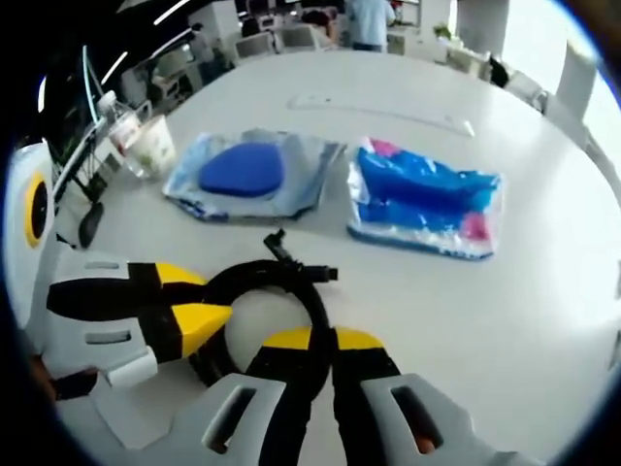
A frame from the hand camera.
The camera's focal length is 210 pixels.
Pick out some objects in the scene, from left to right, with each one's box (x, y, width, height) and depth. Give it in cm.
blue wet wipes pack: [163, 129, 180, 92]; 19.1 cm
blue wet wipes pack: [348, 138, 154, 122]; 15.5 cm

